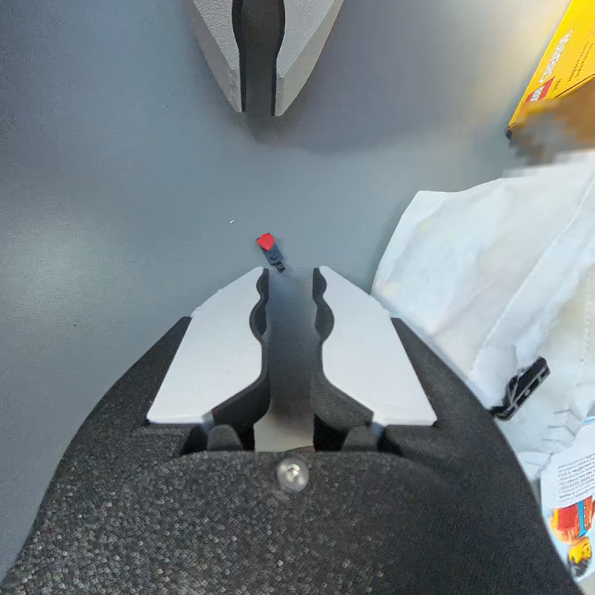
**How much distance separates the camera from the surface at (214, 272) in meters? Number only.**
0.141

**Tell me the distance between the camera and the surface at (393, 339). Use meters. Number only.**
0.086

**Which object lies further away from the lens, the surface at (148, 38) or the surface at (417, 365)?**
surface at (148, 38)

